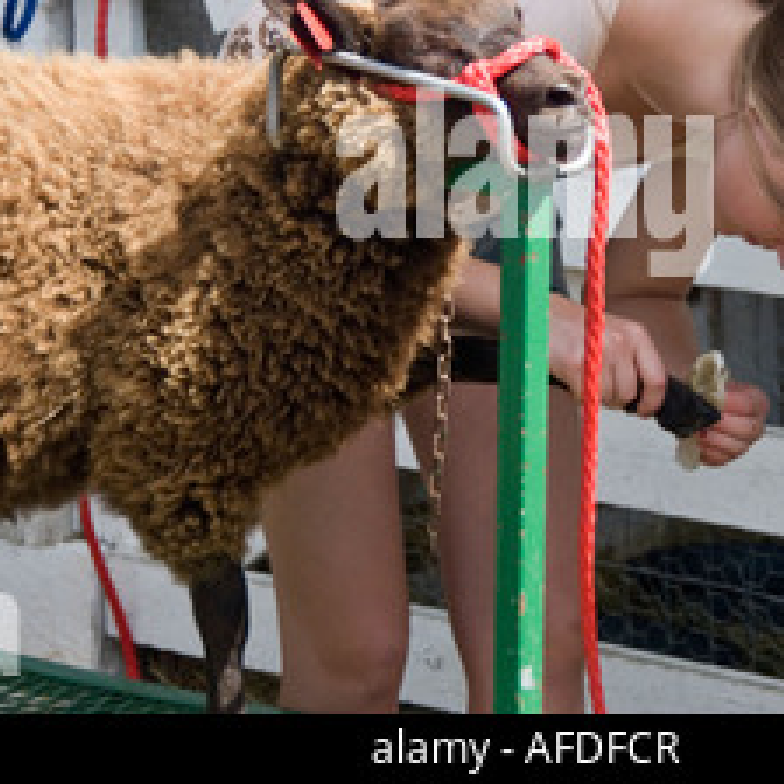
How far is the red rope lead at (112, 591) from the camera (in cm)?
411.3
